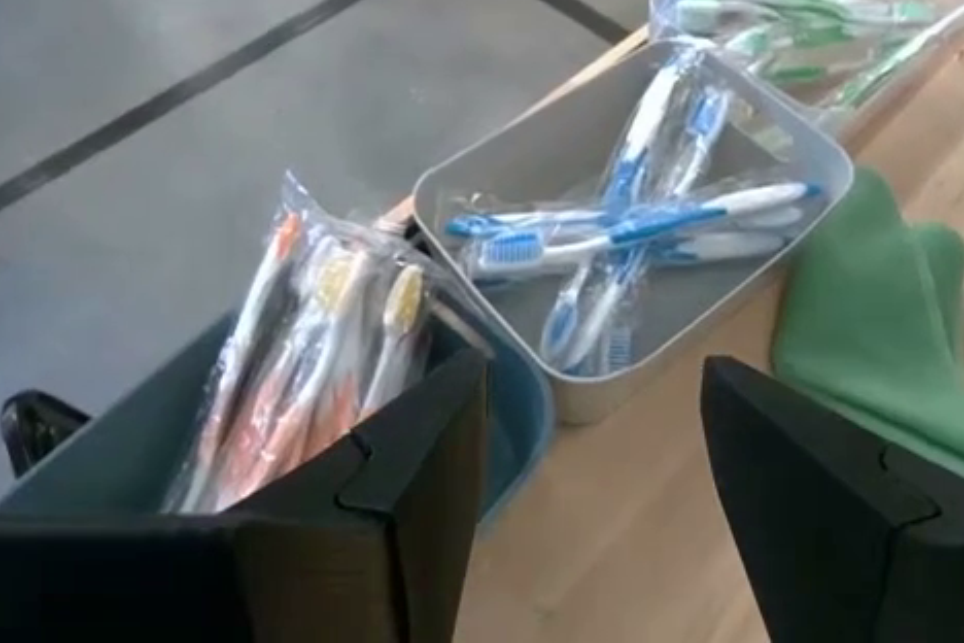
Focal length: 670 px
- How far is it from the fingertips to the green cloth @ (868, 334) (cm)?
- 30.4cm, roughly.
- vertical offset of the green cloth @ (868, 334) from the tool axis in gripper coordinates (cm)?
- You'd move 9.7cm down.
